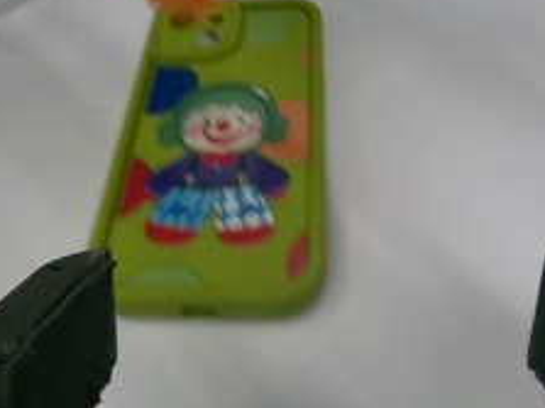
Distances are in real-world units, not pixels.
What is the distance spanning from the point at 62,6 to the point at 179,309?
0.20m

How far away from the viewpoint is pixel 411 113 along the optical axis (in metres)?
0.21

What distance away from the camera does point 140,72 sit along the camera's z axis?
21.9 cm

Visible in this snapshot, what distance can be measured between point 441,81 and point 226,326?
13.4cm

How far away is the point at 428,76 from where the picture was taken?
22.2 centimetres

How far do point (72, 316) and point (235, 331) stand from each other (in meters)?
0.09

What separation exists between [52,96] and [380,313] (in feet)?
0.55

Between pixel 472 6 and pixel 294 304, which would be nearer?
pixel 294 304

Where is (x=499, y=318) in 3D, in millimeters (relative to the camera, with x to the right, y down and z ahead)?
(67, 34, 155)

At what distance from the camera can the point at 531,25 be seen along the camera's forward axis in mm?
238

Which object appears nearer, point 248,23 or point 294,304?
point 294,304

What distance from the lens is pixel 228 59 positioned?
0.726 feet

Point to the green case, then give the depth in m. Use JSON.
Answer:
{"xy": [218, 164], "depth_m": 0.186}

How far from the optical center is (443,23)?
24.3 cm

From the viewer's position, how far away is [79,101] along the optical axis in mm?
231

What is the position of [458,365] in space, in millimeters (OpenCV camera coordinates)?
(53, 46, 148)

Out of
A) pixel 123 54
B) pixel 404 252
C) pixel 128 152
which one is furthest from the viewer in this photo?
pixel 123 54

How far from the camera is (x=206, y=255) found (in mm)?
164
